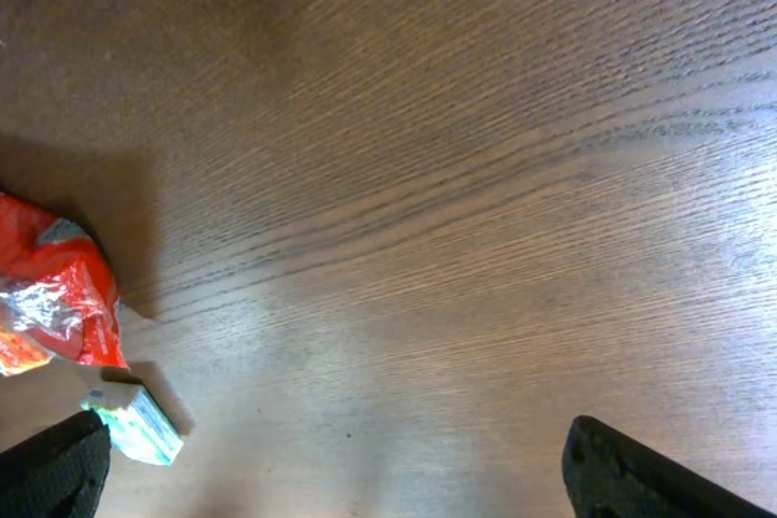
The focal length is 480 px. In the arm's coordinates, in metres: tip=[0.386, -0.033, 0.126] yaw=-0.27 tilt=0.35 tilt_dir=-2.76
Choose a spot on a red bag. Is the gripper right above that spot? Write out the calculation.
Red bag: pixel (0, 247)
Where the gripper would land: (425, 165)
Gap right in the image ≈ -0.220 m
Gap up in the image ≈ -0.062 m
Image right, in the arm's axes = (cos(yaw), sin(yaw)) = (cos(-0.27), sin(-0.27)) = (0.964, -0.267)
Image up, in the arm's axes = (-sin(yaw), cos(yaw)) = (0.267, 0.964)
Move = gap right × image right + gap up × image up = -0.220 × (0.964, -0.267) + (-0.062) × (0.267, 0.964) = (-0.229, -0.001) m
Goal = tip + move = (0.386, -0.033) + (-0.229, -0.001) = (0.157, -0.034) m
Length of the move = √((-0.229)² + (-0.001)²) = 0.229 m
Lined up (within 0.02 m)? 0.229 ≥ 0.02, so no
